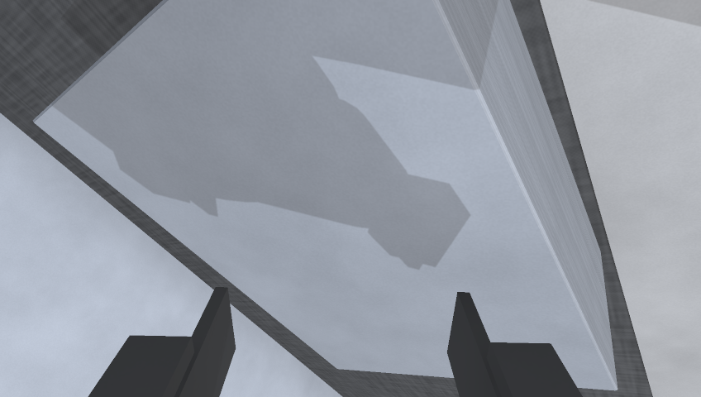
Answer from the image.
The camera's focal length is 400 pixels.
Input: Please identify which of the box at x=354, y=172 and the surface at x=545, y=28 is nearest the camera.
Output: The box at x=354, y=172
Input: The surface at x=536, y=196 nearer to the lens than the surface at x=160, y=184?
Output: Yes
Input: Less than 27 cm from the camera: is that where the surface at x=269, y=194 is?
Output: Yes
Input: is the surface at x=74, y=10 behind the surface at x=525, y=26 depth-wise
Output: Yes
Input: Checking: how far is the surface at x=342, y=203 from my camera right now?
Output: 12.5 cm
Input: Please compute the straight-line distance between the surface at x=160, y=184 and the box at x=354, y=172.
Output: 8.0 cm
